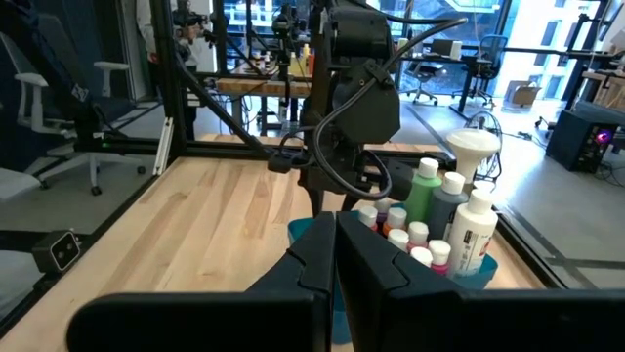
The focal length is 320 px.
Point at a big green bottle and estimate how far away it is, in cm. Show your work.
Pixel: (426, 181)
Opposite edges: (410, 221), (435, 160)
Size in the image = √((435 - 410)² + (221 - 160)²) = 66 px
Actual size ≈ 10.4 cm
Distance = focal length × actual size / size in the image = 320 × 10.4 / 66 = 50.4 cm
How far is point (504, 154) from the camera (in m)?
3.080
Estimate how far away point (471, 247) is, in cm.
40.0
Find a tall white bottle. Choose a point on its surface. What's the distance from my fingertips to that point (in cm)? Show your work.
Where the fingertips would meet: at (341, 229), depth ≈ 10.9 cm
Tall white bottle: at (474, 224), depth ≈ 39.3 cm
Ahead = object depth - fingertip depth = 39.3 - 10.9 = 28.4 cm
Right of the fingertips ≈ 19.3 cm
Down from the fingertips ≈ 4.3 cm
Distance = √(ahead² + right² + down²) = √(28.4² + 19.3² + 4.3²) = 34.6 cm
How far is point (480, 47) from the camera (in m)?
3.898
